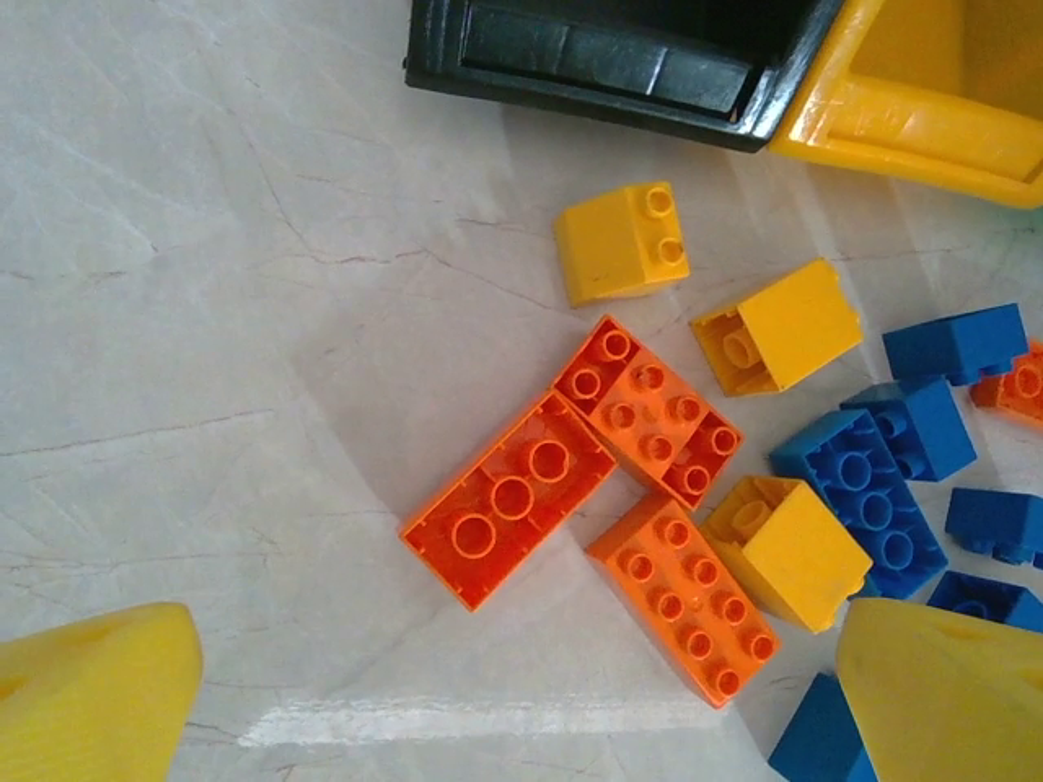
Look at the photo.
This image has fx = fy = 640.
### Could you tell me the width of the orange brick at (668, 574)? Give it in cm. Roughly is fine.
3

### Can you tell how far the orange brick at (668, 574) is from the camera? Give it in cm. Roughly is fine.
20

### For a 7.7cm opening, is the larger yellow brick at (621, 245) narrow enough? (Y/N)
Y

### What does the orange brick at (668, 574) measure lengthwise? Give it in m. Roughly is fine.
0.07

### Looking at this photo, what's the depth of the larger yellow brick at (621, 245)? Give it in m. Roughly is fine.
0.20

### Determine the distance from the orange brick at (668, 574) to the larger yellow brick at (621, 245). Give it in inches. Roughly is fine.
4

